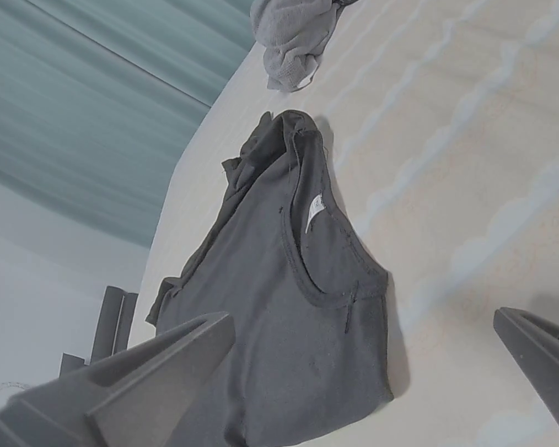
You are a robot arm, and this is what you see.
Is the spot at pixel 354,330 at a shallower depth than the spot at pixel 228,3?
yes
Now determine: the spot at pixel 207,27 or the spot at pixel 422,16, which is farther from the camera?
spot at pixel 207,27
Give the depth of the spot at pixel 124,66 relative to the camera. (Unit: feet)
4.9
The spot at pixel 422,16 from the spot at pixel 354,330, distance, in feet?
0.9
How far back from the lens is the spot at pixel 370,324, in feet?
0.5
